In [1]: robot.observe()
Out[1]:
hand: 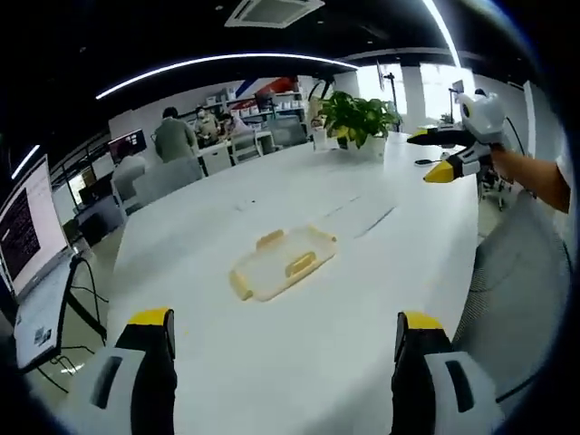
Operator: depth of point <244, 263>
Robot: 13.9 inches
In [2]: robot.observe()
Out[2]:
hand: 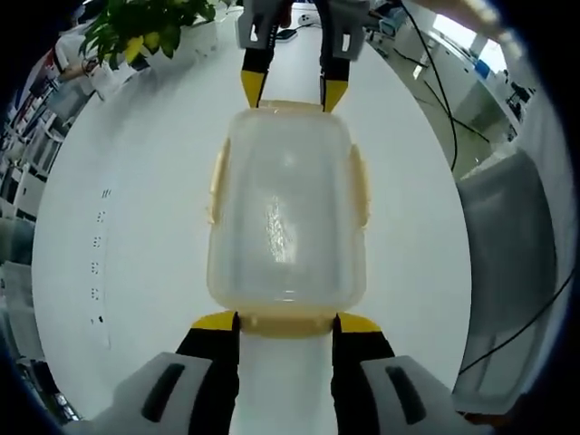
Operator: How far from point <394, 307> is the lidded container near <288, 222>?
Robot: 6.2 inches
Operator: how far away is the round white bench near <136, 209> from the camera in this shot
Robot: 8.3 inches
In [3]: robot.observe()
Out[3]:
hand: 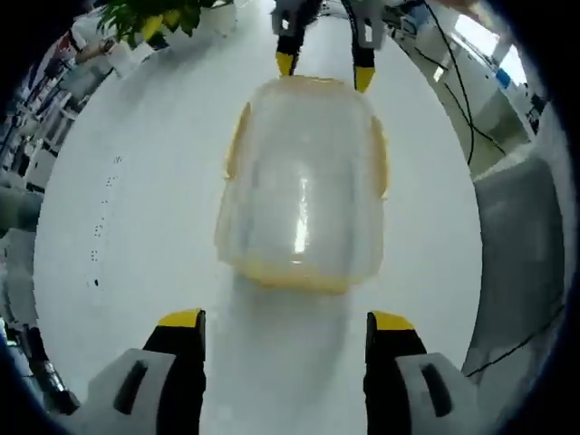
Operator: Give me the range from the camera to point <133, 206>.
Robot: 7.8 inches
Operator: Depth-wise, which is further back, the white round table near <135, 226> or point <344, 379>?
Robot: the white round table near <135, 226>
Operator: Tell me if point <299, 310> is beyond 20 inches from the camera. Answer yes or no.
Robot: no
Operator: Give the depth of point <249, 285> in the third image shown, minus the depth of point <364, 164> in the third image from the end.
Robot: -22.5 inches
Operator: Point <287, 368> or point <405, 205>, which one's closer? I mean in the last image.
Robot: point <287, 368>
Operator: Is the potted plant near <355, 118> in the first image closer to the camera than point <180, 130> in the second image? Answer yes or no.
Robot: no
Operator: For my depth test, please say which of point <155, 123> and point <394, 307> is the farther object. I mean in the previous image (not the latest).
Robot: point <155, 123>
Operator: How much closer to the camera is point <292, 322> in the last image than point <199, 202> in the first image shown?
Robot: 20.8 inches
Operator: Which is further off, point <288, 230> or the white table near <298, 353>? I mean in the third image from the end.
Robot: point <288, 230>
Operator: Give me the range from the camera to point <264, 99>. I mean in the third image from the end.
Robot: 148.2 inches
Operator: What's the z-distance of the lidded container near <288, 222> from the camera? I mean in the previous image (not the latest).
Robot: 6.7 inches
